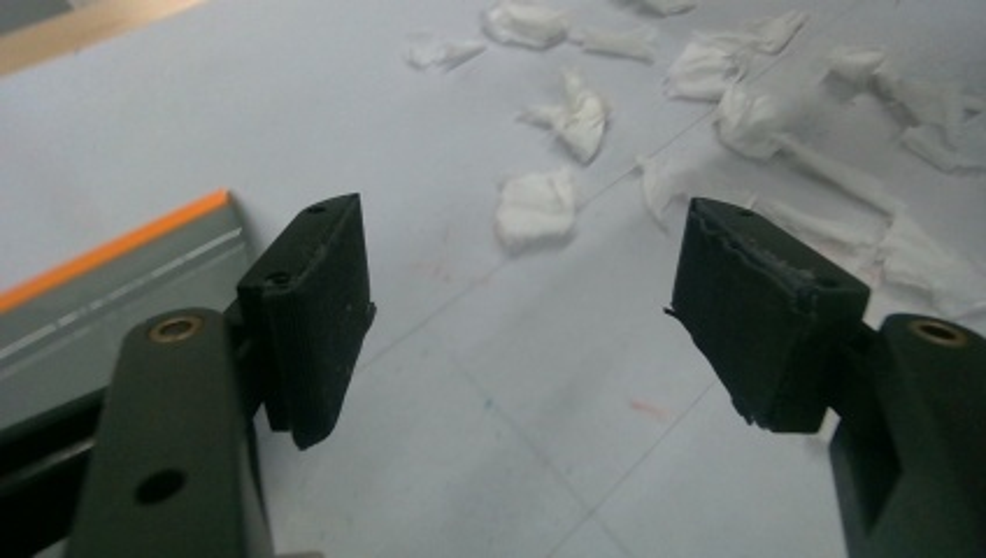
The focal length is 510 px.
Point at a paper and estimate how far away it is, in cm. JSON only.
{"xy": [538, 196], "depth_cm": 23.7}
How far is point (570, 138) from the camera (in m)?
0.25
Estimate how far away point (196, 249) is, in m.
0.22
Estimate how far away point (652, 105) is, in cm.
27.2
